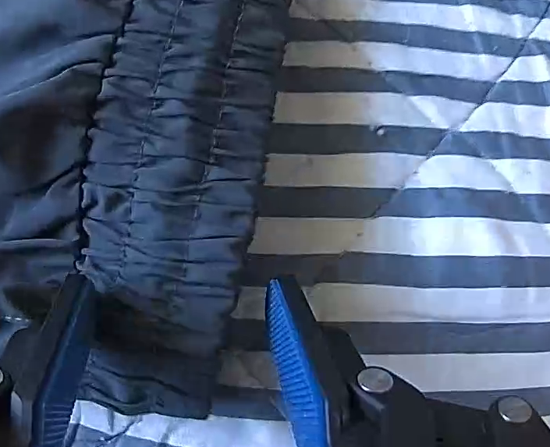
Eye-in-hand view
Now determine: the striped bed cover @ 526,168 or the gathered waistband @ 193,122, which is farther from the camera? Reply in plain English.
Comparing the striped bed cover @ 526,168 with the gathered waistband @ 193,122, the object at greater depth is the striped bed cover.
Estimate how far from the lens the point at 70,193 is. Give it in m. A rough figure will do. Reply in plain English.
The z-distance from the camera to the point at 70,193 is 0.12 metres.
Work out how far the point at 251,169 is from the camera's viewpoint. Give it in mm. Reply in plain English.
The point at 251,169 sits 126 millimetres from the camera.
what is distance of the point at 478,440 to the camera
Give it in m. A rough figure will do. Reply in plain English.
The point at 478,440 is at a depth of 0.07 metres.
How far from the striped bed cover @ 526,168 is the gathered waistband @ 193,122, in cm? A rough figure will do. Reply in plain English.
Measured in 3D, the distance from the gathered waistband @ 193,122 to the striped bed cover @ 526,168 is 11 centimetres.
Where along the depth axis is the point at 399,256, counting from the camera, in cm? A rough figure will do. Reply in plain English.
From the viewpoint of this photo, the point at 399,256 is 14 centimetres away.
